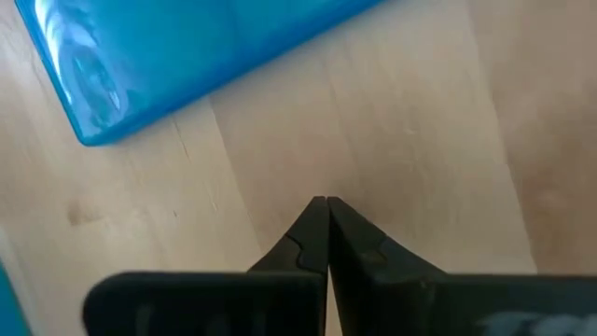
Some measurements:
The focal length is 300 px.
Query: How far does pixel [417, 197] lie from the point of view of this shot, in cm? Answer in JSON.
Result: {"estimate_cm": 10.4}
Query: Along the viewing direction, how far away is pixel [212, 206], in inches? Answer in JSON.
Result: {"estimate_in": 4.9}
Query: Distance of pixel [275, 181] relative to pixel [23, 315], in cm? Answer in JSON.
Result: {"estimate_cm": 16.3}
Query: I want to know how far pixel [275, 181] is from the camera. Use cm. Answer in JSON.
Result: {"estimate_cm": 11.6}
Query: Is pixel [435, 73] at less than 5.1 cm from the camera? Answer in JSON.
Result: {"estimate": false}
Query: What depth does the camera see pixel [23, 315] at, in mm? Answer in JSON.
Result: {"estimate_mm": 162}
